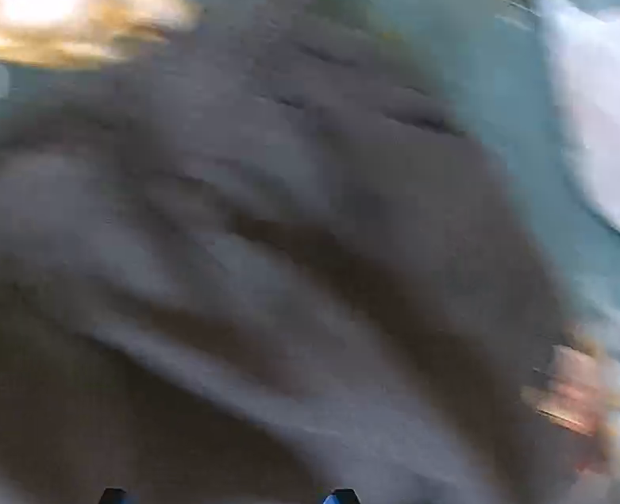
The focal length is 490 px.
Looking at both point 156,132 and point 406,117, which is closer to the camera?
point 156,132

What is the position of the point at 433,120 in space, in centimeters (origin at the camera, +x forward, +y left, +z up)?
(27.5, -7.3, 7.9)

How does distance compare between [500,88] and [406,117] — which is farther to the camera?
[500,88]

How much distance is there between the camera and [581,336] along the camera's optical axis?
328 mm

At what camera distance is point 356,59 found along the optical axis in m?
0.256

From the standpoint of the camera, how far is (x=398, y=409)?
8.73 inches

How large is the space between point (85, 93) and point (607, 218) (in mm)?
384

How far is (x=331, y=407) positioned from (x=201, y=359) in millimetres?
64

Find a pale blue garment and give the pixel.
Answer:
(619, 123)

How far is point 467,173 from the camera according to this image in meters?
0.282

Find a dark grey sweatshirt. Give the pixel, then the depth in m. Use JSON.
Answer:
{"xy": [232, 306], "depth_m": 0.201}

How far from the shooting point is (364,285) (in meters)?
0.233

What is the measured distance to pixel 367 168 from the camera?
24.6 cm

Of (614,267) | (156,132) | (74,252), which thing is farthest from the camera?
(614,267)

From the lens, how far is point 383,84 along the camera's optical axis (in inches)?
10.31

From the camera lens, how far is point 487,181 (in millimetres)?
291

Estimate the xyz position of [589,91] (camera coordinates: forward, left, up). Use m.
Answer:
(0.349, -0.237, 0.147)

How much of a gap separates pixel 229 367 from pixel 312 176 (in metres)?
0.097
